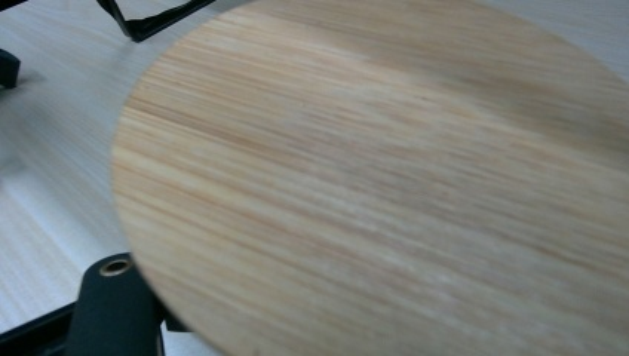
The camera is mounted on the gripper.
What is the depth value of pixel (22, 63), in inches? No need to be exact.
10in

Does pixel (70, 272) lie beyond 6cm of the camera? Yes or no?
yes

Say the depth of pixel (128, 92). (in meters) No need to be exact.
0.22m

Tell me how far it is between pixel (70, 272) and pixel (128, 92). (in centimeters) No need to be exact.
13cm

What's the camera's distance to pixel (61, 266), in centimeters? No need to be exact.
14cm

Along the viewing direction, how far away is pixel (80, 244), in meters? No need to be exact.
0.15m

